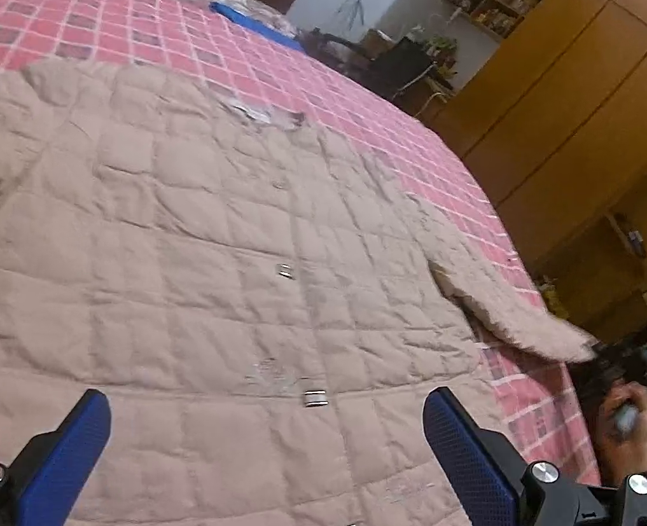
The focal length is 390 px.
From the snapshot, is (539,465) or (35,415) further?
(35,415)

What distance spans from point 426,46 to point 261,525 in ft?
11.740

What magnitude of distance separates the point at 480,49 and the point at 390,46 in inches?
29.66

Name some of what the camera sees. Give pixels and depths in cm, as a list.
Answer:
- beige quilted coat (203, 254): 24.0 cm

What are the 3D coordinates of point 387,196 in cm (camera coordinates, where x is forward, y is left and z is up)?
(47.3, -7.9, 8.1)

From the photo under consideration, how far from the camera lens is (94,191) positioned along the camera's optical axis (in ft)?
0.702

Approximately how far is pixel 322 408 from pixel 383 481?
6.2 centimetres

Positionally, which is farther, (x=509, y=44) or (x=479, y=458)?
(x=509, y=44)

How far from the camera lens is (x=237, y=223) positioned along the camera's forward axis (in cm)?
27.5

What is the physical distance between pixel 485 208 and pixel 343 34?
8.767 ft

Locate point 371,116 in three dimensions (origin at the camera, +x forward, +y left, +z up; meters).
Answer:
(0.737, -0.101, 0.289)

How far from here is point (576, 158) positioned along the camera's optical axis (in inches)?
58.07

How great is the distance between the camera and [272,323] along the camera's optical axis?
0.237m

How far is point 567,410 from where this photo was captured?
515 millimetres

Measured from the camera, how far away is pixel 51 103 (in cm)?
22.4

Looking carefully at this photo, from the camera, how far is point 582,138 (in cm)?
145.2

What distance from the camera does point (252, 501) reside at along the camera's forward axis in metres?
0.159

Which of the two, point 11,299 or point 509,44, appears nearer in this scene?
point 11,299
